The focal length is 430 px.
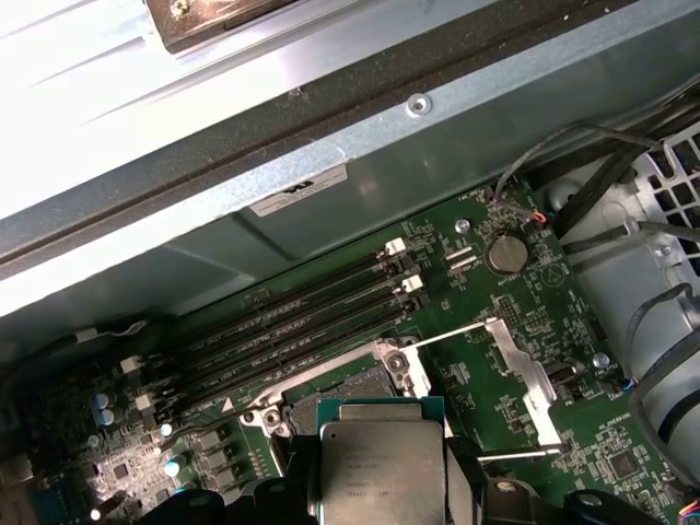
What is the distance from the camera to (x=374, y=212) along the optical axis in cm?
19.9

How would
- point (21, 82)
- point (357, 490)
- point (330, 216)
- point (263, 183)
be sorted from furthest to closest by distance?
point (21, 82) > point (330, 216) > point (357, 490) > point (263, 183)

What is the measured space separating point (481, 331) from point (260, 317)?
0.118m

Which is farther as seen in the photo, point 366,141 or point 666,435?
point 666,435

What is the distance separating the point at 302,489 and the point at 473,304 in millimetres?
147

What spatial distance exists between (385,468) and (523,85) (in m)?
0.118

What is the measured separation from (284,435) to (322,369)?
4.0 cm

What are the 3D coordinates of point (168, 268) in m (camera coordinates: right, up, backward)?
(-0.062, 0.000, -0.148)

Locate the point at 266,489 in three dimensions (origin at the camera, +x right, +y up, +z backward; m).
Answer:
(-0.021, -0.056, -0.109)

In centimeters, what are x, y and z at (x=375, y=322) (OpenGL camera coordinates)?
(1.4, -2.9, -23.0)

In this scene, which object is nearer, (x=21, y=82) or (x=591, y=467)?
(x=591, y=467)

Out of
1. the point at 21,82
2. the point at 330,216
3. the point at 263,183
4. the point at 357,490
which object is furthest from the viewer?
the point at 21,82

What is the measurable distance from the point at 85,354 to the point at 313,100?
209 millimetres

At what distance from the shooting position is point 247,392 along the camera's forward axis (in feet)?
0.756

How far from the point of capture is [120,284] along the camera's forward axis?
14.5 centimetres

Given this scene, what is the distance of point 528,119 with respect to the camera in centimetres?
15.5

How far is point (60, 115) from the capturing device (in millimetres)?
270

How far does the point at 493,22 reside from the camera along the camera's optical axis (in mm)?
88

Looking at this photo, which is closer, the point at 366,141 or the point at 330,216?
the point at 366,141

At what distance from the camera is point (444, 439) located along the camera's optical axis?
14.1 cm

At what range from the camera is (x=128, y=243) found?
88mm

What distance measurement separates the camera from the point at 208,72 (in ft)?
0.883

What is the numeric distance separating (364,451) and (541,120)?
5.41 inches
